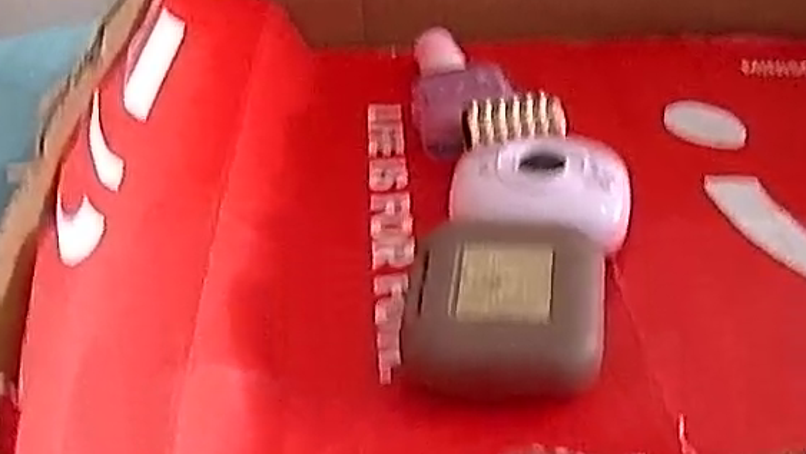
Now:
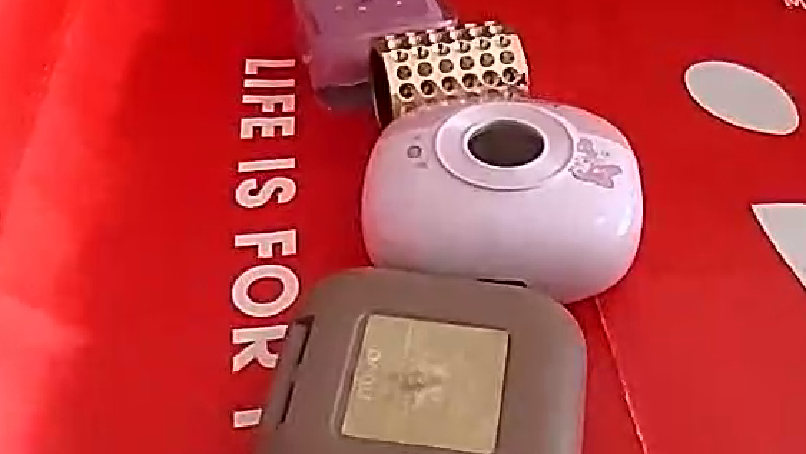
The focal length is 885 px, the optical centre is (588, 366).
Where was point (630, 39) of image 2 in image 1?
[632, 97]
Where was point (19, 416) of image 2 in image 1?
[244, 276]
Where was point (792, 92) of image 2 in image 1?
[743, 124]
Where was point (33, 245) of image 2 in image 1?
[248, 194]
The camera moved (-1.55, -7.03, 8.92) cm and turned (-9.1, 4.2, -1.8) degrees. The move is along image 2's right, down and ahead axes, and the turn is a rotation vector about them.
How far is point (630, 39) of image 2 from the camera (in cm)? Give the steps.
Match in image 1: (632, 97)
Lens distortion: too large to triangulate
Depth by eye ~ 22.8 cm
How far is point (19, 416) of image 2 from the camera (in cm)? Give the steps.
Match in image 1: (244, 276)
Lens distortion: too large to triangulate
Depth by eye ~ 12.1 cm
